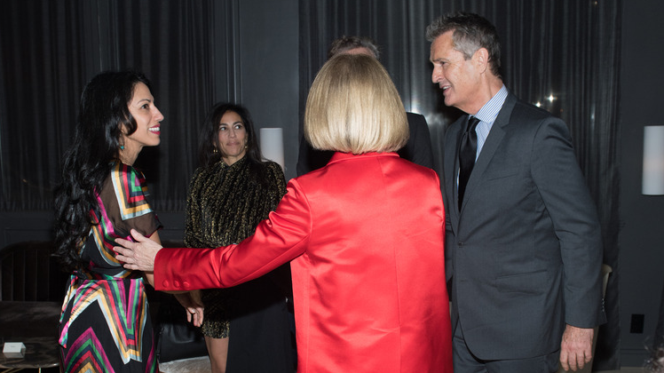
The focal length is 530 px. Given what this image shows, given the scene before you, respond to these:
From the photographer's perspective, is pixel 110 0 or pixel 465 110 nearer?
pixel 465 110

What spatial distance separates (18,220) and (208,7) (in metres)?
2.73

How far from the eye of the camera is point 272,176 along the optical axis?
10.7ft

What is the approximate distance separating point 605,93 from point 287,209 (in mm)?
3640

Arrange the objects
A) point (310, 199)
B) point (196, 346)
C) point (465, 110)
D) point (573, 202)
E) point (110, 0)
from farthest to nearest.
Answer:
1. point (110, 0)
2. point (196, 346)
3. point (465, 110)
4. point (573, 202)
5. point (310, 199)

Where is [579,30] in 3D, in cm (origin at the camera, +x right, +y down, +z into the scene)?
(198, -125, 426)

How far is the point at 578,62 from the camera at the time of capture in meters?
4.28

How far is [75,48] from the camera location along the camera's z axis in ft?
16.2

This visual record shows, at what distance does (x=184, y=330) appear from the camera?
13.1 ft

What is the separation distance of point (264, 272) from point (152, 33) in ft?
12.5

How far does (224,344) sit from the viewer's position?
3.07m

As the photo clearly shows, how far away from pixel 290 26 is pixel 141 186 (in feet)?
9.71

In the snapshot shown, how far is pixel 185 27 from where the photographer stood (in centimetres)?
480

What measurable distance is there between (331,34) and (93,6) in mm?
2251

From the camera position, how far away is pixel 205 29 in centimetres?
478

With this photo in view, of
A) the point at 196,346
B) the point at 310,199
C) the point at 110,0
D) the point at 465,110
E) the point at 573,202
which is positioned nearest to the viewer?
the point at 310,199

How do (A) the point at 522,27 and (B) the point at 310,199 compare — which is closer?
(B) the point at 310,199

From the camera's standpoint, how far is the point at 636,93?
14.0 ft

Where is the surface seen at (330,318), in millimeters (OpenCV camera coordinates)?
(-4, 405, 1630)

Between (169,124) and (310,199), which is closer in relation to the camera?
(310,199)

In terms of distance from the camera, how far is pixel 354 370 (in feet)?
5.30

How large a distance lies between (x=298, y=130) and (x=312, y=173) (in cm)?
312

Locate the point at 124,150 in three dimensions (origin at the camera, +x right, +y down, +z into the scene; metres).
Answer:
(-0.87, -0.15, 2.21)
